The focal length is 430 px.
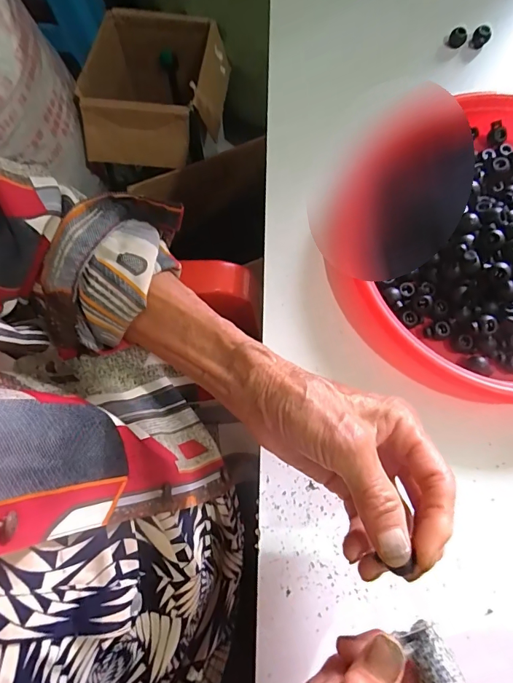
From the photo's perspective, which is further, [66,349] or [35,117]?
[35,117]

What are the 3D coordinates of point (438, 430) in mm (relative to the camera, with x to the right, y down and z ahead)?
(139, 68, 325)

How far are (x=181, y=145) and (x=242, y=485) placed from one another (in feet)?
1.84

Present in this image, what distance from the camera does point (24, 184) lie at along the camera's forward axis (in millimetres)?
265

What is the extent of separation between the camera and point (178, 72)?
79.3 cm

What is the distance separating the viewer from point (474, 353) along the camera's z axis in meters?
0.32

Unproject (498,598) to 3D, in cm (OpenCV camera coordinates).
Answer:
(16.5, 17.5, 29.0)

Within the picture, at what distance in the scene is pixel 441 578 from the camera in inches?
11.65

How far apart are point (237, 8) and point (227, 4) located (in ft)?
0.06

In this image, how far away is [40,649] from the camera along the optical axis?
0.22m

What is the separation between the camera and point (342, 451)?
0.21 meters

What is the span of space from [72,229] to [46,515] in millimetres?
173

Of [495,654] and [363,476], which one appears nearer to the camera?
[363,476]

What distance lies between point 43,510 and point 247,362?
0.14m

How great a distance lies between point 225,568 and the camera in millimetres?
353

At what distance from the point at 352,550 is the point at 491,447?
0.16 meters

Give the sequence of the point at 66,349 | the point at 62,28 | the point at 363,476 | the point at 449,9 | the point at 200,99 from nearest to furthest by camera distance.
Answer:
1. the point at 363,476
2. the point at 66,349
3. the point at 449,9
4. the point at 200,99
5. the point at 62,28

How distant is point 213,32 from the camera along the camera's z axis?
2.344 ft

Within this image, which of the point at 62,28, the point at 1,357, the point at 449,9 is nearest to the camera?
the point at 1,357

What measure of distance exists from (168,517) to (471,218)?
31.2 centimetres

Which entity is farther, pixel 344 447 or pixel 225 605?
pixel 225 605

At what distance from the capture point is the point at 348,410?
0.22m

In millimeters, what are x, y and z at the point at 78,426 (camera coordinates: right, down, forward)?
(-103, 49, 247)
